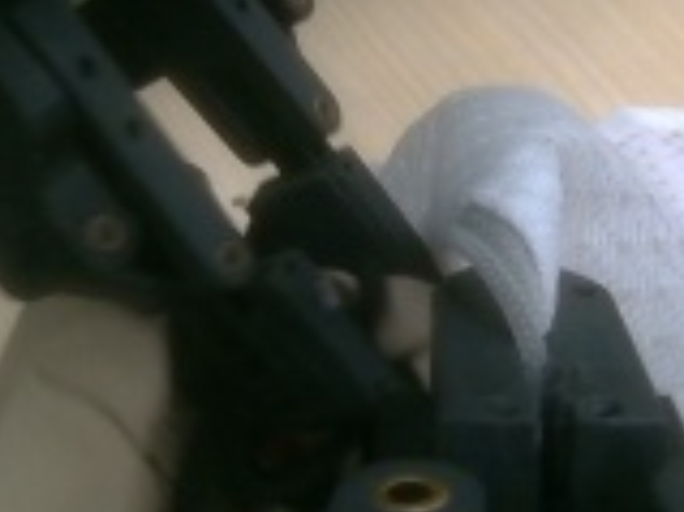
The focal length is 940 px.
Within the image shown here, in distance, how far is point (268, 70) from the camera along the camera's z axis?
167mm

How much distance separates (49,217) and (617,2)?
12.39 inches

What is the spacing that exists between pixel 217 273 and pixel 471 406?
6.4cm

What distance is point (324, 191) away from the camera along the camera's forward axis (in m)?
0.167

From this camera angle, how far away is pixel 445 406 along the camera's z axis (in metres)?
0.081

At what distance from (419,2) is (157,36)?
210 mm

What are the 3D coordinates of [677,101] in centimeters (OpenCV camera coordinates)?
(13.0, -6.0, 35.2)

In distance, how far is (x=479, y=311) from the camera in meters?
0.100

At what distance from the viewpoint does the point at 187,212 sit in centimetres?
13.1

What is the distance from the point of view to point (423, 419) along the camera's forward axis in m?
0.084

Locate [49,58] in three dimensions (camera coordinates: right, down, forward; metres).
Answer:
(-0.035, -0.024, 0.116)

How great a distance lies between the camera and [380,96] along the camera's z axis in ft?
1.076

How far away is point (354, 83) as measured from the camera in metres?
0.329

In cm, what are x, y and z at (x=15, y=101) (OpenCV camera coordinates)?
(-3.7, -1.8, 11.2)

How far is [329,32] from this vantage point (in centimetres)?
34.0
